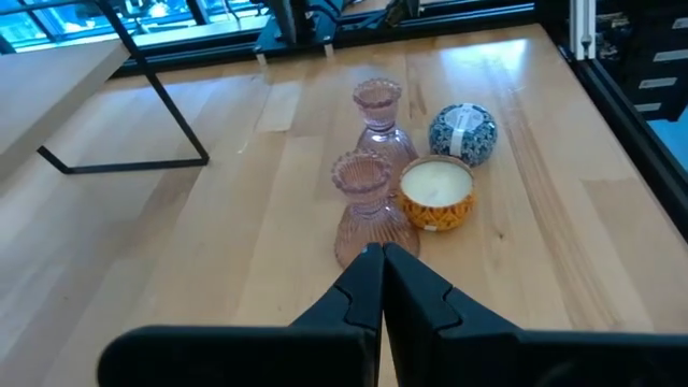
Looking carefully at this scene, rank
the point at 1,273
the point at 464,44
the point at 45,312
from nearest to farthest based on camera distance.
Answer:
the point at 45,312 → the point at 1,273 → the point at 464,44

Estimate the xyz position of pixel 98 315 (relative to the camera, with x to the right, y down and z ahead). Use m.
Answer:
(-0.208, 0.099, 0.288)

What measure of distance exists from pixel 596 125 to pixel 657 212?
0.108m

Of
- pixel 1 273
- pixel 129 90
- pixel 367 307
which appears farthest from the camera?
pixel 129 90

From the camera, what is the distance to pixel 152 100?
522 millimetres

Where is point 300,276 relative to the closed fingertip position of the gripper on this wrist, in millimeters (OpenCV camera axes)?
(-48, 45, 172)

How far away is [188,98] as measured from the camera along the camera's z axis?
50.6cm

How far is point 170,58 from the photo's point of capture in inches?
22.51

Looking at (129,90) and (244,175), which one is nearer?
(244,175)

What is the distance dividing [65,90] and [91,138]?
11.30 inches

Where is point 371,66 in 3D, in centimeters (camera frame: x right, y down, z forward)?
(3.3, -18.1, 47.9)

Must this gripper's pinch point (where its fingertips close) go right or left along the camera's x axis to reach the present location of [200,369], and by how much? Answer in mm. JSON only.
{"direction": "left", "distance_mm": 26}

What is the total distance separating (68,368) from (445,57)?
508mm

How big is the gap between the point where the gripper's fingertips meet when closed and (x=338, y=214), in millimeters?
209

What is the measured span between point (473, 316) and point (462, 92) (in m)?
0.388

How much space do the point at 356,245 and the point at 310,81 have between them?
30.2 centimetres

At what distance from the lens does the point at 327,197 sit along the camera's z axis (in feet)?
1.095

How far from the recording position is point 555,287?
241 mm

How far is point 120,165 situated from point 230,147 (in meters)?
0.142

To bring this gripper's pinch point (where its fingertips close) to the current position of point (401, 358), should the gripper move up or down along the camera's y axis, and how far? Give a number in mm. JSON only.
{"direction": "down", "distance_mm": 18}

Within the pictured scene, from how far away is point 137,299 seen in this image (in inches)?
11.51

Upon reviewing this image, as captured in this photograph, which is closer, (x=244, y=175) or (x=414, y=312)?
(x=414, y=312)

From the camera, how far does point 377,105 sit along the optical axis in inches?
10.84

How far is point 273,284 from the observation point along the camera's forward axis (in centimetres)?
28.1

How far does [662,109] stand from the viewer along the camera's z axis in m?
0.539

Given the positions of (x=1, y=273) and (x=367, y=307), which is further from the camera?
(x=1, y=273)

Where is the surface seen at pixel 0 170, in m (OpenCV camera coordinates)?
(-0.198, -0.016, 0.197)
